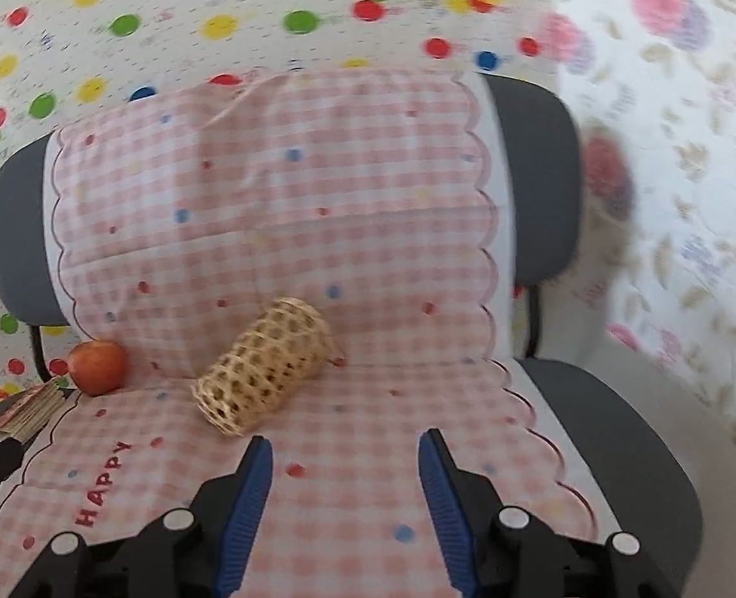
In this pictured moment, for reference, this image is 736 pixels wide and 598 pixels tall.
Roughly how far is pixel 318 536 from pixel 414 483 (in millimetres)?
91

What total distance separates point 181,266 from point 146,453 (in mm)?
201

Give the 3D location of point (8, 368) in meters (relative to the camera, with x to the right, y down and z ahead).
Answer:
(-0.734, 0.112, 0.546)

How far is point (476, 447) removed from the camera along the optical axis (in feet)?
1.070

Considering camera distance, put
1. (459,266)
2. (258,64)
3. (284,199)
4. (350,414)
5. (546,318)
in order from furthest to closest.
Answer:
(546,318)
(258,64)
(459,266)
(284,199)
(350,414)

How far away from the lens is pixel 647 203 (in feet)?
1.608

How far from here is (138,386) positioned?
1.411 feet

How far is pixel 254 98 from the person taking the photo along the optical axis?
39.5 cm

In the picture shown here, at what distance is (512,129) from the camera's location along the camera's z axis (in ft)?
1.384

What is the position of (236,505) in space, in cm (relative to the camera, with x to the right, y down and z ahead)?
(-2.8, 4.4, 7.3)

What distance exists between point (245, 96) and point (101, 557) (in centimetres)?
44.9

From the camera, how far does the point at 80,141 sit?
37.6cm

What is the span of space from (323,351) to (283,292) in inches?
3.28

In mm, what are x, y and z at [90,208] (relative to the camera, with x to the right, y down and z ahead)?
(-329, -122, 381)

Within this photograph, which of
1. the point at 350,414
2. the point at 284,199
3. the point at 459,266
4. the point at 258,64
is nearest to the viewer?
the point at 350,414

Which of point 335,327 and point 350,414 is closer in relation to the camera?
point 350,414

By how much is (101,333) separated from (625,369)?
32.21 inches

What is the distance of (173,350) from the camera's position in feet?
1.433

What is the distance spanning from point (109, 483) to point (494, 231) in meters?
0.482

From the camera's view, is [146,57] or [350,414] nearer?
[350,414]

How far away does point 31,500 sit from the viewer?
0.770 ft

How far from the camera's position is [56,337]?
56.4cm

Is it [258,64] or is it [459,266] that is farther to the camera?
[258,64]
